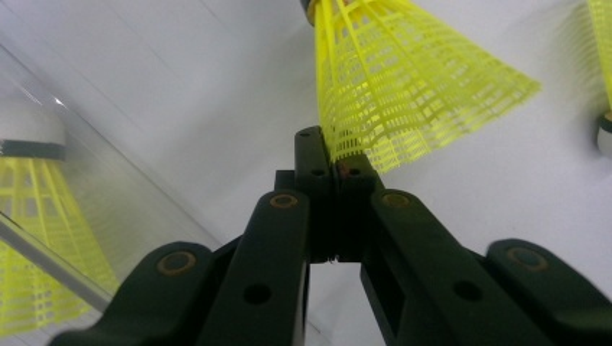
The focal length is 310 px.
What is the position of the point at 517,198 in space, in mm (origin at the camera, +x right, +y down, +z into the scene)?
(115, 14, 170)

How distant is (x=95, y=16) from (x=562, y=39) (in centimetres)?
21.7

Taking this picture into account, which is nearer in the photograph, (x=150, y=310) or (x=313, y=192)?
(x=150, y=310)

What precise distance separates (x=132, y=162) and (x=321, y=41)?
0.335 ft

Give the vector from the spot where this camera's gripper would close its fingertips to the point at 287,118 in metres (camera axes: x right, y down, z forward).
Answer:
(-0.013, -0.021, 0.040)

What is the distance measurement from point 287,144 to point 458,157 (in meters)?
0.088

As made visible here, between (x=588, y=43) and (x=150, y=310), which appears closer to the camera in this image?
(x=150, y=310)

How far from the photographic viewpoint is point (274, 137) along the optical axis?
14.9 centimetres

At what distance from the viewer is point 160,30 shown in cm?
13.4

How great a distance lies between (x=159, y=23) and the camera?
13.3 centimetres

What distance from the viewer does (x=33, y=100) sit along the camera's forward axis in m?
0.134

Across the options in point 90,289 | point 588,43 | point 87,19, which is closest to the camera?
point 90,289

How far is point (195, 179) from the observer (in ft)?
0.487

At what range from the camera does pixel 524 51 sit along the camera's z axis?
0.154m

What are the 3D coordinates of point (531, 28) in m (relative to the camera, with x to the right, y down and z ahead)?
(0.111, -0.071, 0.152)

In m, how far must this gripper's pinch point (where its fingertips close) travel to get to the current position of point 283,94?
0.052

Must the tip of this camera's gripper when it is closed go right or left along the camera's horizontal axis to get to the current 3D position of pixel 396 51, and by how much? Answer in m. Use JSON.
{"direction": "right", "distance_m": 0.022}

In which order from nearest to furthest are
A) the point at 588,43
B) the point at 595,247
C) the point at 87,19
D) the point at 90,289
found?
the point at 90,289, the point at 87,19, the point at 588,43, the point at 595,247

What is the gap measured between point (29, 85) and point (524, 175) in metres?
0.241

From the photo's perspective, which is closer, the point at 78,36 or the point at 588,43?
the point at 78,36

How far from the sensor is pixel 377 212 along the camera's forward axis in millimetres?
75

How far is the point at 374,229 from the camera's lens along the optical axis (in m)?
0.076

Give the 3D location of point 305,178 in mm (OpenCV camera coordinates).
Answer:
(0, 1, 87)

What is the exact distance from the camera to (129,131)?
141 millimetres

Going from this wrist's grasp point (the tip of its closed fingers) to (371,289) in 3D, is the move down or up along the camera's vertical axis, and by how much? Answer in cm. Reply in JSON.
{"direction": "down", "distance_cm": 3.5}

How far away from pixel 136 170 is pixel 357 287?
0.414 feet

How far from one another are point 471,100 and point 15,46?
0.175 metres
